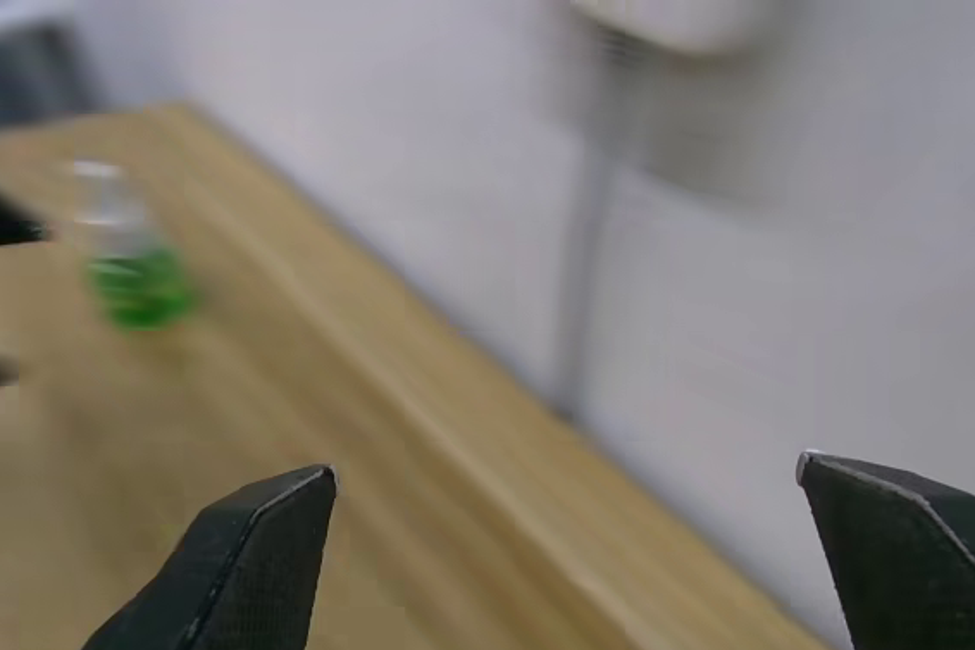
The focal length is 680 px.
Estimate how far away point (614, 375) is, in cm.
30.7
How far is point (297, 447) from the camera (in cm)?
28.3
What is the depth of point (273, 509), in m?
0.081
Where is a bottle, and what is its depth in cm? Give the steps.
Pixel: (133, 268)
Edge pixels: (91, 259), (153, 226)
Apparent span = sqrt((153 - 91)^2 + (259 - 226)^2) = 70 px
Real span ≈ 3.1 cm
Depth = focal length * real span / apparent span = 680 * 3.1 / 70 = 30.1 cm
